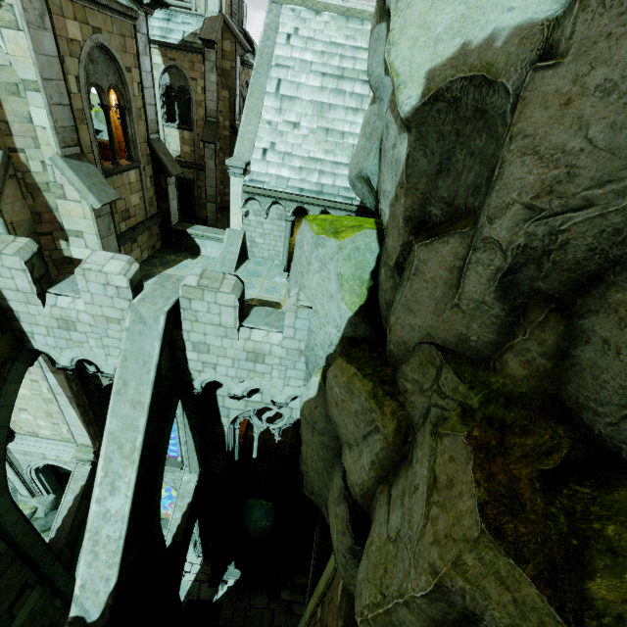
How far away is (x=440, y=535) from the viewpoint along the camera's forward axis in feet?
10.4

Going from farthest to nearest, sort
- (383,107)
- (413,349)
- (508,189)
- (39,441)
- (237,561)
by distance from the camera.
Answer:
1. (237,561)
2. (39,441)
3. (383,107)
4. (413,349)
5. (508,189)

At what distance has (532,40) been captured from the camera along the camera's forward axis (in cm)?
291

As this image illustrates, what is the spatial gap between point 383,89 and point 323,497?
10.1 meters

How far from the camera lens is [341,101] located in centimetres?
1240

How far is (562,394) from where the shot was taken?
3391 mm

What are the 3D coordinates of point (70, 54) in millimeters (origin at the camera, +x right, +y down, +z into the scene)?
(-5739, -6109, 7391)

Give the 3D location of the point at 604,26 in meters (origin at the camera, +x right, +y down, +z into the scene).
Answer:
(2.26, -2.22, 2.43)

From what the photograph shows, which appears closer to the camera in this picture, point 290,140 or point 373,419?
point 373,419

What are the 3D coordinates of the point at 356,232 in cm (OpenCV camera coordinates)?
(82, -155, 600)

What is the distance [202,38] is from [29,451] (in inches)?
842

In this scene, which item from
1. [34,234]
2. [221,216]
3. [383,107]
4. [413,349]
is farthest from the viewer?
[221,216]

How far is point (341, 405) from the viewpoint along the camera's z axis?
5.74 m

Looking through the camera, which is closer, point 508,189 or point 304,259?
point 508,189

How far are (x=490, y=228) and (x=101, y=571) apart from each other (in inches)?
389

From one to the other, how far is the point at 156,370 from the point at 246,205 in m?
7.66

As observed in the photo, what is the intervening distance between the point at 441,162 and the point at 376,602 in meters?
5.46

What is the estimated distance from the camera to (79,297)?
764cm

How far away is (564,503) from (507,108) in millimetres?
4033

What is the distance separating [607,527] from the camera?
9.45ft

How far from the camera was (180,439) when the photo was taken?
40.3ft

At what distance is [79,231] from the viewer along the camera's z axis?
865cm

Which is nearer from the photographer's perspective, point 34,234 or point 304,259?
point 304,259
